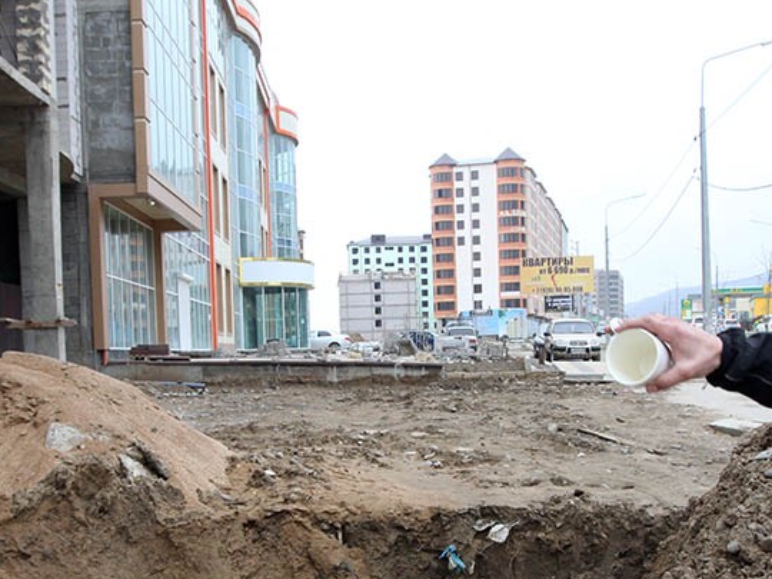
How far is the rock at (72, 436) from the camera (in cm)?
564.8
